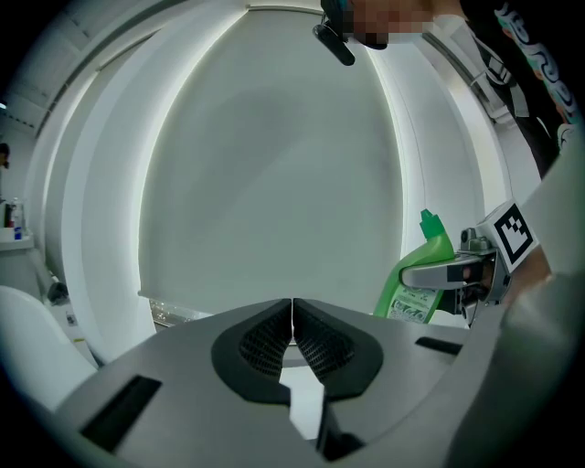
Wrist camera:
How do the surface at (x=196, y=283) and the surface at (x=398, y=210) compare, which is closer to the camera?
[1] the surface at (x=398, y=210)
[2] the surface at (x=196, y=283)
2
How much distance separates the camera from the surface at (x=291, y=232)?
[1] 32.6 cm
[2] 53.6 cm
1
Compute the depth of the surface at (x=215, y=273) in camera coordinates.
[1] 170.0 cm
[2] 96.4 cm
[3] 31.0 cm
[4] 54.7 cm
3
